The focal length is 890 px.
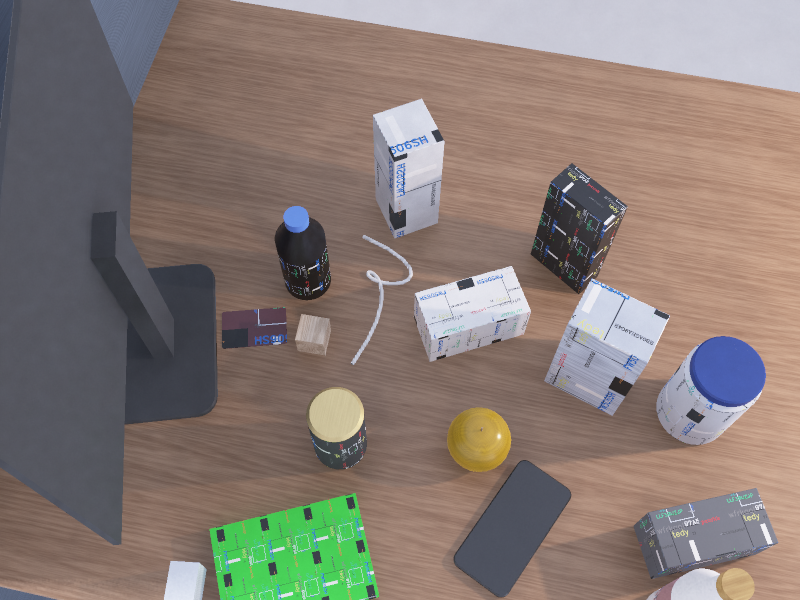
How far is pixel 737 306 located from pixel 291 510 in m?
0.652

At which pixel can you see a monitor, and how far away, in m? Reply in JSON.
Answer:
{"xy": [84, 276], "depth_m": 0.893}

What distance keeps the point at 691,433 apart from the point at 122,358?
68.0cm

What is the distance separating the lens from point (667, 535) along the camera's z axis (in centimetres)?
99.7

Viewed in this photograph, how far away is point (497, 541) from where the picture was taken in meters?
1.057

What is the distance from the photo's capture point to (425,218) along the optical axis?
123.5cm

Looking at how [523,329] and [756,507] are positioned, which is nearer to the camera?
[756,507]

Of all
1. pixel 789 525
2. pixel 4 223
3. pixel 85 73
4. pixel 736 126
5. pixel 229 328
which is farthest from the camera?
pixel 736 126

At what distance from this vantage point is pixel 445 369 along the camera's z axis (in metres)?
1.163

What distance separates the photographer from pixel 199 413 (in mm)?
1125

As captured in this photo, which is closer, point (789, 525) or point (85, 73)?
point (85, 73)

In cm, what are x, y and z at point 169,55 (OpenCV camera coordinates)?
(-36.2, -38.4, 139.6)

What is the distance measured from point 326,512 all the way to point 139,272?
0.357 m

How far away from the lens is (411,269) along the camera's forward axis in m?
1.223

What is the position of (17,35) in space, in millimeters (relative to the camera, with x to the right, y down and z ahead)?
(-331, -229, 770)

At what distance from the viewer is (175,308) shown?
118.9 centimetres

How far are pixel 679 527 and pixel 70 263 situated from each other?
71.0 cm

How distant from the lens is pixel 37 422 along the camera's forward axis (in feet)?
2.381
